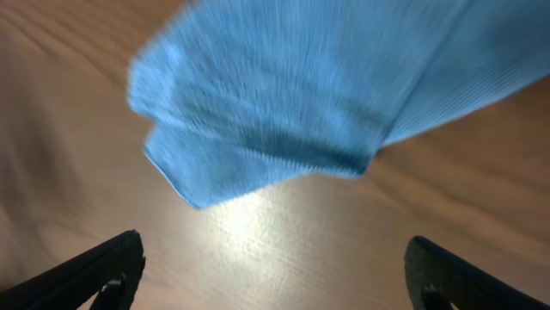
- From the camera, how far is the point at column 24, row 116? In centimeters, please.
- Around 31.3 centimeters.
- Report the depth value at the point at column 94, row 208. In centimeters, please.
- 30.7 centimeters, roughly.
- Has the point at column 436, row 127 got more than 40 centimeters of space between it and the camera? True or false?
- False.
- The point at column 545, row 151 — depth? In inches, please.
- Its depth is about 6.4 inches.
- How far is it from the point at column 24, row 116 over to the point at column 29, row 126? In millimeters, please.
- My estimate is 12 millimeters.
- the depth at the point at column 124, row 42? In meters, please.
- Estimated at 0.247 meters.
